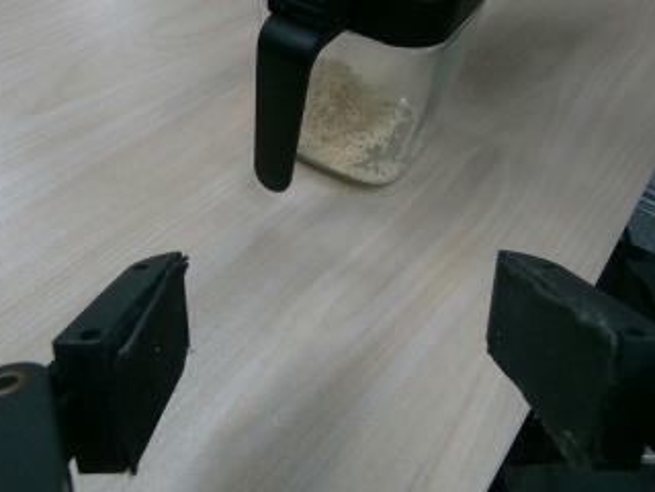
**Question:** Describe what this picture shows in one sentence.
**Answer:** A clear container with a black top and handle, holding some tan granules, stands on a light wood-grain table in front of the two black fingers of an open gripper.

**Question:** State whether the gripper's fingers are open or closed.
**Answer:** The gripper's fingers are open.

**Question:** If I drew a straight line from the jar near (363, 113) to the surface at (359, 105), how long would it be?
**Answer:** 4 mm

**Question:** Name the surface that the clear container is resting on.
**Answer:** A light wood-grain table

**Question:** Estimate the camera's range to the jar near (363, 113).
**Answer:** 170 mm

